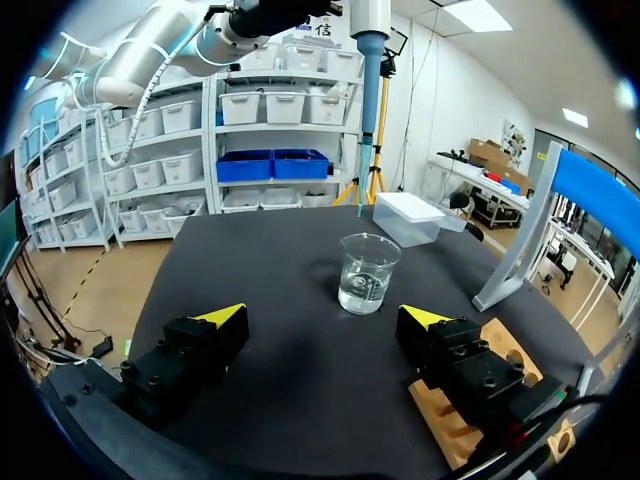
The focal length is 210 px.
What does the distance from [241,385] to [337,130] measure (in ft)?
5.304

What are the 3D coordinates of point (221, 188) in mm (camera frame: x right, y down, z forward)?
(-863, -378, 1598)

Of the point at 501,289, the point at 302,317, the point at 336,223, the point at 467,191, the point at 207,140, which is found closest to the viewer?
the point at 302,317

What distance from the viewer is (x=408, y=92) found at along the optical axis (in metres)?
1.907

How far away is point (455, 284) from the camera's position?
29.4 cm

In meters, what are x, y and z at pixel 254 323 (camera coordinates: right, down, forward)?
(-0.080, 0.104, 0.218)

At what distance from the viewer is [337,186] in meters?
2.143

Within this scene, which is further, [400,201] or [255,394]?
[400,201]

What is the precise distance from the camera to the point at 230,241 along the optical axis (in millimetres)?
362

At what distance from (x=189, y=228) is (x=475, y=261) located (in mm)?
610

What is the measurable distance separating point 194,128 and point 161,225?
0.869 meters

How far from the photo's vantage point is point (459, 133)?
7.732 feet

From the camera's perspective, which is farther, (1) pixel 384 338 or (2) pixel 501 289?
(2) pixel 501 289

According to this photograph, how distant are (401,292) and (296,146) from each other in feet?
6.527

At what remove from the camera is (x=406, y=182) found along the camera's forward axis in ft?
8.163

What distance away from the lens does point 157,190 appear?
1.304 m

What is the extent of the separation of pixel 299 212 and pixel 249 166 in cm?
112.6

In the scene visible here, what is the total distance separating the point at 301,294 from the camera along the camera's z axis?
10.53 inches

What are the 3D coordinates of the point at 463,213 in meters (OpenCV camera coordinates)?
(1.480, -0.212, 1.890)

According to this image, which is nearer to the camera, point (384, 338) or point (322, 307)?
point (384, 338)

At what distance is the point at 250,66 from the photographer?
3.538 feet

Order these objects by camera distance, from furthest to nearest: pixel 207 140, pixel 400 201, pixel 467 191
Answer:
pixel 467 191, pixel 207 140, pixel 400 201

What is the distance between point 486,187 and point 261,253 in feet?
6.348
